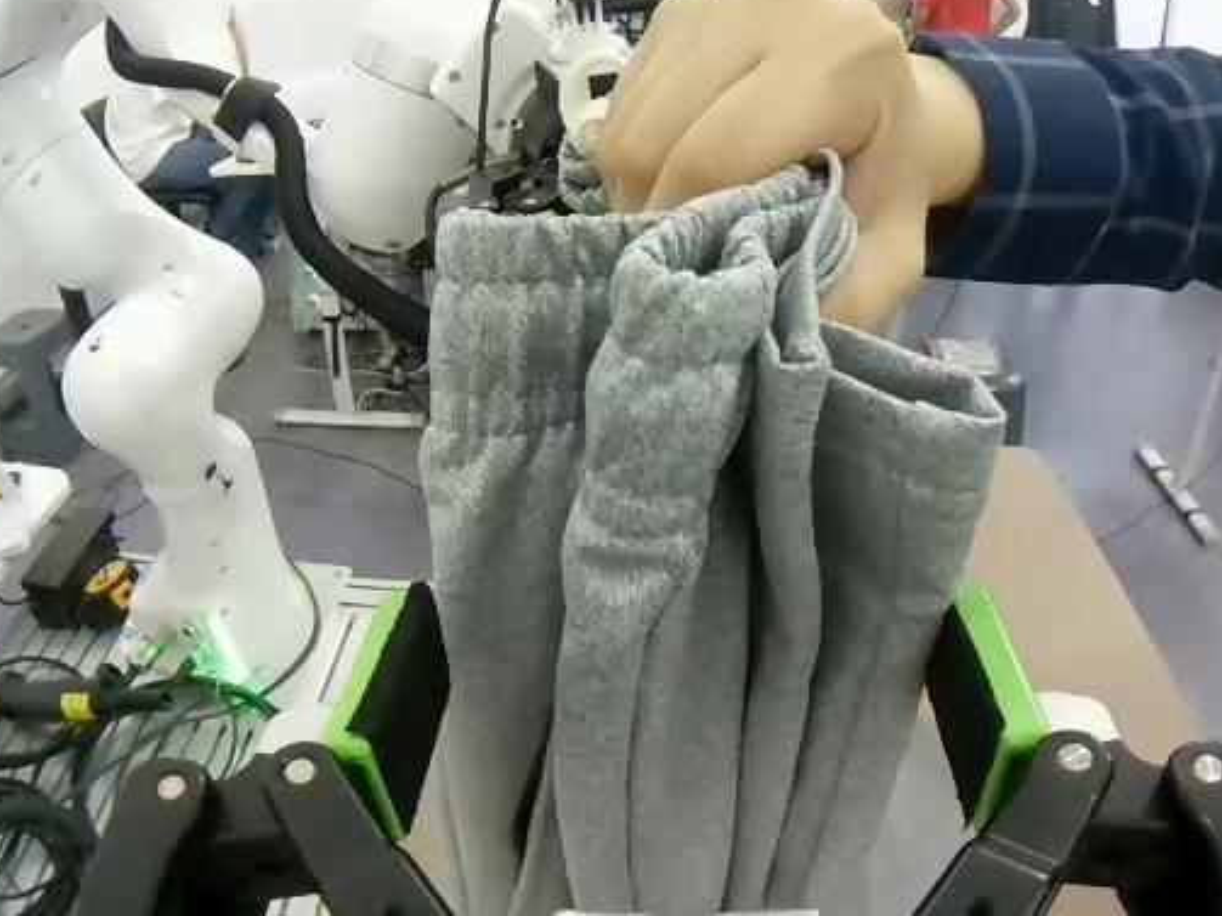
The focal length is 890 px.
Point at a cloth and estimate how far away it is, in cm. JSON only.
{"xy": [613, 581], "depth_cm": 11.4}
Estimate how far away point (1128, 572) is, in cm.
199.9
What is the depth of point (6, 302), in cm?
230.5
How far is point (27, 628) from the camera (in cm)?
72.6
